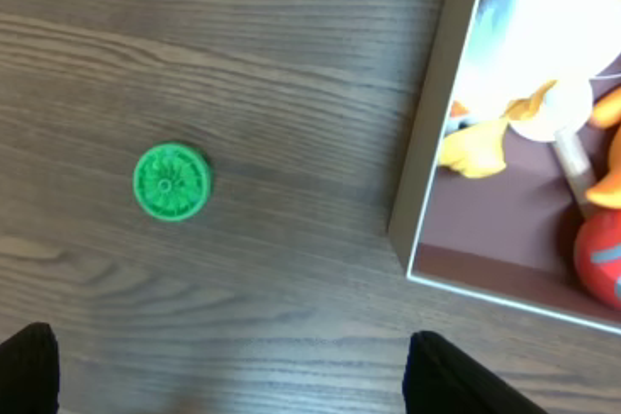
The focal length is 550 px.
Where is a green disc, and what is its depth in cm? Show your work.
Location: (172, 179)
Opposite edges: (173, 143), (173, 221)
Size in the image = 221 - 143 = 78 px
Physical size ≈ 5.1 cm
Distance = focal length × physical size / size in the image = 550 × 5.1 / 78 = 36.0 cm
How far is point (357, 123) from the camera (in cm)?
36.3
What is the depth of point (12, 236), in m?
0.408
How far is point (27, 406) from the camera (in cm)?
8.2
